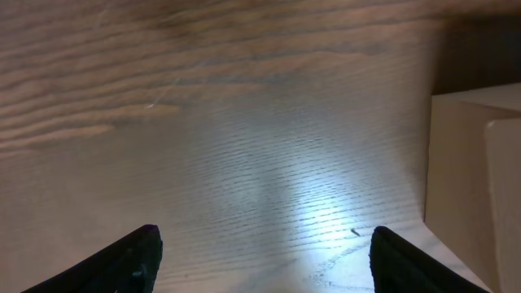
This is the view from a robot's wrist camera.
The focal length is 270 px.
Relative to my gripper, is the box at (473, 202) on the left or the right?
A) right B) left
A
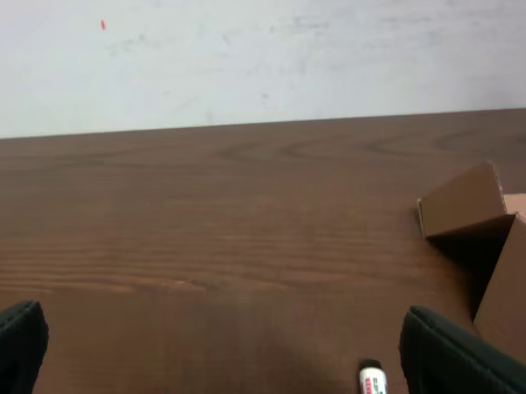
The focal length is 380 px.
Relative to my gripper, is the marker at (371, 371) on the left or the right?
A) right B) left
A
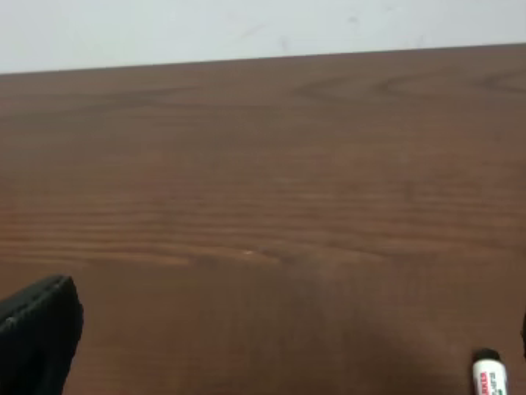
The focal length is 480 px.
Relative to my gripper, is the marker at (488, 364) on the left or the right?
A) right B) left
A
